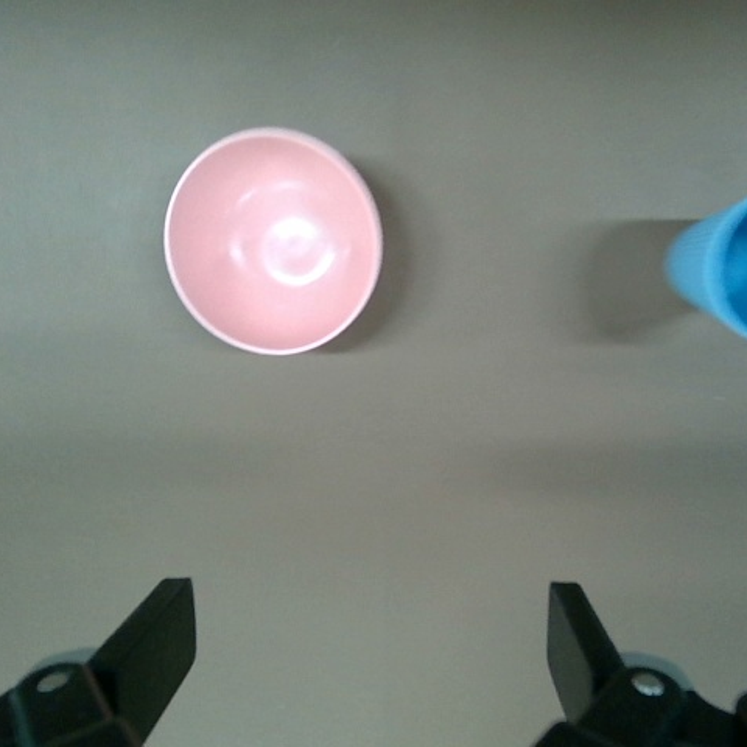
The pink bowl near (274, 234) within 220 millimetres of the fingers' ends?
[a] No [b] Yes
a
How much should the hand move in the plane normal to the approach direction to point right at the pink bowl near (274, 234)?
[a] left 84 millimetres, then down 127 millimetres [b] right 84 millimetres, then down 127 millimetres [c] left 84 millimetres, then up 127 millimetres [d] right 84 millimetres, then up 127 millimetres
c
